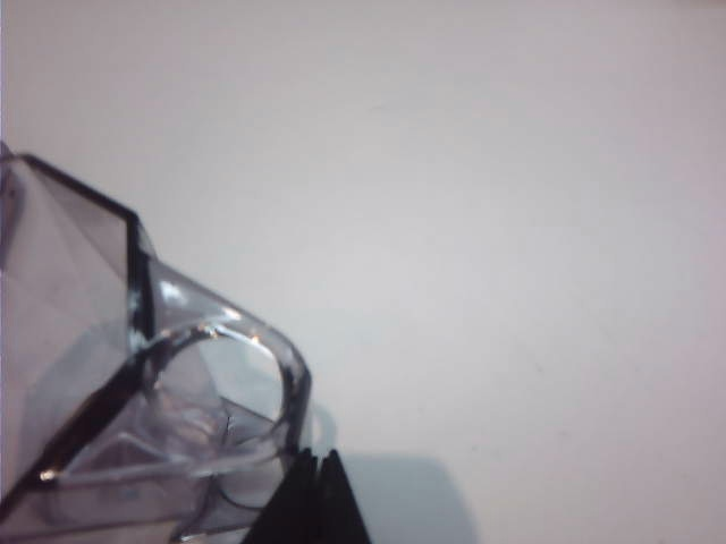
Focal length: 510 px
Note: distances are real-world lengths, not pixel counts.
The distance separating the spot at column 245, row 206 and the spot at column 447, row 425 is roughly 132 millimeters.
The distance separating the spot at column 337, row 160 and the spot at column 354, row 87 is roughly 55 millimeters.
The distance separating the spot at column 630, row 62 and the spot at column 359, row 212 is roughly 191 millimeters.
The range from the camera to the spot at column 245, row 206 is 240 millimeters.
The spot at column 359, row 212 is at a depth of 239 millimeters.
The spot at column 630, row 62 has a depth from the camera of 300 millimeters.
